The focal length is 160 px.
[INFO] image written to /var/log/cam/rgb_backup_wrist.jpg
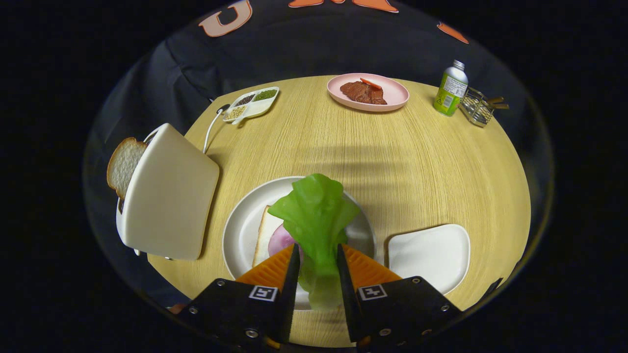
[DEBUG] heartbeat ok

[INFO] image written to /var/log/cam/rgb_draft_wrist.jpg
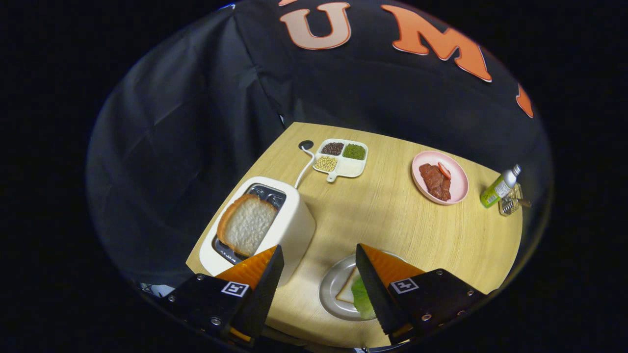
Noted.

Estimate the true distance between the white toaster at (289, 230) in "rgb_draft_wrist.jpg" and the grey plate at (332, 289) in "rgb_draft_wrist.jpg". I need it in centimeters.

approximately 18.7 cm

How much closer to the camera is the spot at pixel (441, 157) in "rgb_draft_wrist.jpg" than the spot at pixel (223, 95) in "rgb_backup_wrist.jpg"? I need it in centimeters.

10.3 cm

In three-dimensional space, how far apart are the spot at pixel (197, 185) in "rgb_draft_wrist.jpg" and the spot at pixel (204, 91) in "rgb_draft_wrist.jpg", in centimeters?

approximately 57.3 cm

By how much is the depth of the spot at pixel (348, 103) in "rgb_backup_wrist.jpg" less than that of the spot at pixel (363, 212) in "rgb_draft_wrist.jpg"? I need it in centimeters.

8.2 cm

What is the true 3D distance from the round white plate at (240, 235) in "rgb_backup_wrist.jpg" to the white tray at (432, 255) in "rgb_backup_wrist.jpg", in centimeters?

approximately 26.6 cm

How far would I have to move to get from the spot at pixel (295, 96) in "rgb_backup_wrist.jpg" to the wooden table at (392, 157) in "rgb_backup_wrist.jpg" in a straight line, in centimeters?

approximately 32.1 cm

